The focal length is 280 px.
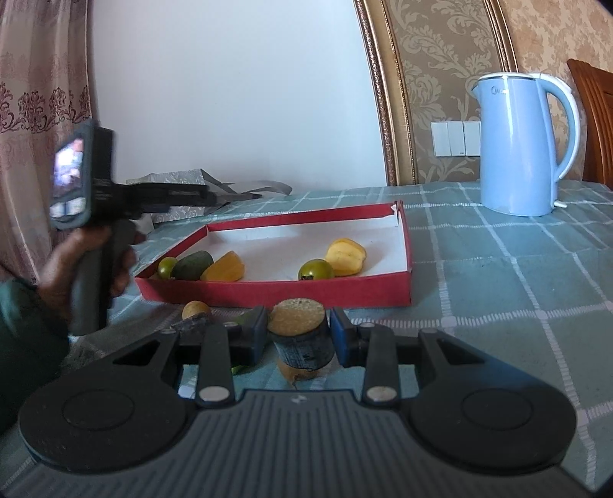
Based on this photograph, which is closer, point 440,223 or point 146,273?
point 146,273

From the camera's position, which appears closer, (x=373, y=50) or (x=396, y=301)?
(x=396, y=301)

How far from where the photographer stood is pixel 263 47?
744 mm

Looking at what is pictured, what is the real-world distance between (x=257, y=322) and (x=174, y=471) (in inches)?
2.93

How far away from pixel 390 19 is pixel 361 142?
374 mm

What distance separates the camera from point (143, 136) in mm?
1010

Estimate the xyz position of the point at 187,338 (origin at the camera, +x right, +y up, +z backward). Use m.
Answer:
(-0.037, -0.032, -0.087)

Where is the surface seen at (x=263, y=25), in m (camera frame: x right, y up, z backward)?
(-0.110, 0.687, -0.711)

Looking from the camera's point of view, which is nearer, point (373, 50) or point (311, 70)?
point (373, 50)

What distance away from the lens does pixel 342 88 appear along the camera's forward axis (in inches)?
28.77

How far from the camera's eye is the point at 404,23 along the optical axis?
0.532m

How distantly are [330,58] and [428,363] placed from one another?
33.56 inches

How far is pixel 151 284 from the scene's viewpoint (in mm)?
307

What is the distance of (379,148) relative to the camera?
0.766 metres

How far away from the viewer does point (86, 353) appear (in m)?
0.226

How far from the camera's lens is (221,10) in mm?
718

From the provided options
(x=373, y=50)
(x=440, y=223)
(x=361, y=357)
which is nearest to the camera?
(x=361, y=357)

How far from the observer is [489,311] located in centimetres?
19.6

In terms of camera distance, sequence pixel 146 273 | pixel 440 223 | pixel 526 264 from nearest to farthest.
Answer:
pixel 526 264
pixel 146 273
pixel 440 223

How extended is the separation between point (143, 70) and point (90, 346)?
1125 mm

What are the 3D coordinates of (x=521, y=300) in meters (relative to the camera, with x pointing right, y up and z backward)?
(0.199, -0.051, -0.193)

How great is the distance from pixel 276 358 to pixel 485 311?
0.176m
